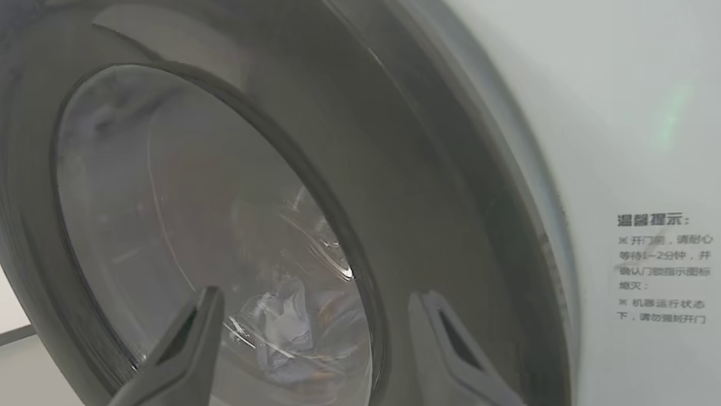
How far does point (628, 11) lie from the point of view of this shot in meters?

0.167

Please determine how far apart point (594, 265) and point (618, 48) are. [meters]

0.079

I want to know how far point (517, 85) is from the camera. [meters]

0.189

